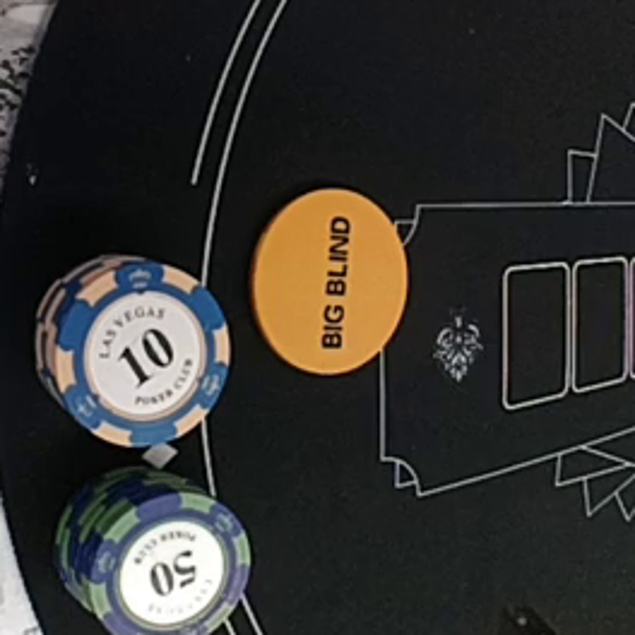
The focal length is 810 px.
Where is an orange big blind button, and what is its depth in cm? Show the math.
Position in the image: (330, 265)
Edges: (330, 191), (330, 374)
Apparent span = 374 - 191 = 183 px
Actual span: about 4.9 cm
Depth = focal length * actual span / apparent span = 810 * 4.9 / 183 = 21.7 cm
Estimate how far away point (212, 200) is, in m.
0.20
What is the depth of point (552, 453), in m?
0.26
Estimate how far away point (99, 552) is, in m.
0.17
